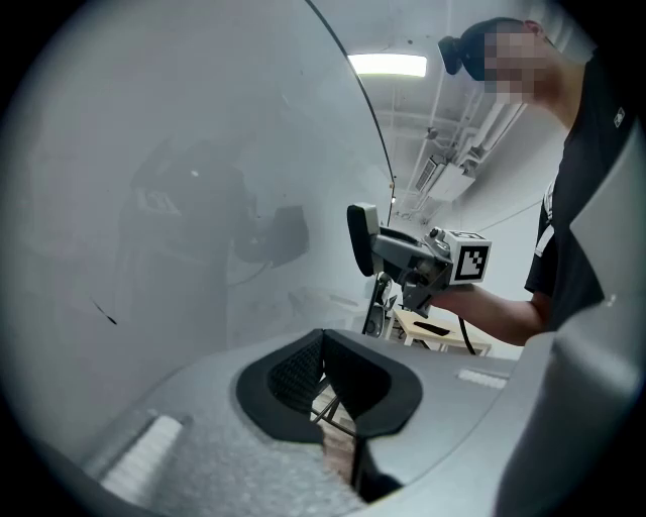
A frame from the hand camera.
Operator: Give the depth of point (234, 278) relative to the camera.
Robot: 182 mm
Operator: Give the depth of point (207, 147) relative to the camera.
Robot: 120 mm
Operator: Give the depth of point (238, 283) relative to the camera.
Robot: 188 mm
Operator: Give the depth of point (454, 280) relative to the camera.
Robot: 179 mm
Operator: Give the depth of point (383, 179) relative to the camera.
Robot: 692 mm
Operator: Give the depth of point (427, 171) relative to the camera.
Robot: 2165 mm
